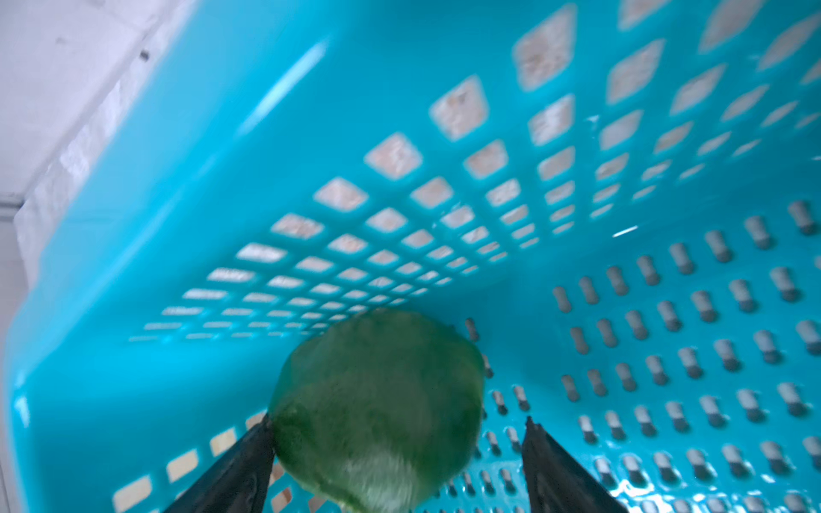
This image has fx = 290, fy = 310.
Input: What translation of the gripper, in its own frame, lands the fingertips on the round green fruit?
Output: 0.8 cm left, then 1.1 cm up, then 0.1 cm back.
